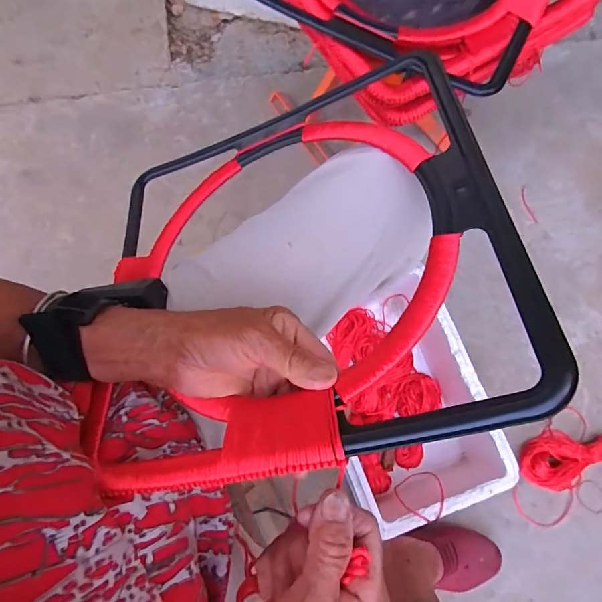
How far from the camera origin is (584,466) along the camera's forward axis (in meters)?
0.682

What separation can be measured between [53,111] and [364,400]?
0.874 meters

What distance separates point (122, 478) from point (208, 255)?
0.596ft

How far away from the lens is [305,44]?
2.983 ft

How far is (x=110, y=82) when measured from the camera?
34.79 inches

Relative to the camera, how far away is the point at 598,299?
0.788m

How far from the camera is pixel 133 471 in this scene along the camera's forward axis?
0.935 ft

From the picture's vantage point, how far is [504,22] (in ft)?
1.536

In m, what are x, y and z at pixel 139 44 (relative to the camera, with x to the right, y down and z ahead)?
(-0.349, -0.554, 0.901)

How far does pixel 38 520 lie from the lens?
0.209m

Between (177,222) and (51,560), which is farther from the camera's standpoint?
(177,222)

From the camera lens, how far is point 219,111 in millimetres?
852

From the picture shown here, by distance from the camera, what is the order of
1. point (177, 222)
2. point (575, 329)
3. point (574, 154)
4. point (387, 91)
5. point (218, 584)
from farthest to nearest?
1. point (574, 154)
2. point (575, 329)
3. point (387, 91)
4. point (177, 222)
5. point (218, 584)

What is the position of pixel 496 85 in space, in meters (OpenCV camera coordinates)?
(0.205, -0.226, 0.436)

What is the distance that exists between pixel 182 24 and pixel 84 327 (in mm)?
921

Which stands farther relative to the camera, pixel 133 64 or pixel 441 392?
pixel 133 64

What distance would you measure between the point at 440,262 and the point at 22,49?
44.83 inches

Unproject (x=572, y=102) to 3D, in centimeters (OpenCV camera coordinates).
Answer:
(59.4, -43.3, 91.1)

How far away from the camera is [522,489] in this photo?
27.31 inches

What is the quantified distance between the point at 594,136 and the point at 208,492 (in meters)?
1.021

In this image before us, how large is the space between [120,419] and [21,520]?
0.374 ft

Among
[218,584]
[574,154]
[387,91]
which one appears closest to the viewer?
[218,584]

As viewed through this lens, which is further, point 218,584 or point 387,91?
point 387,91
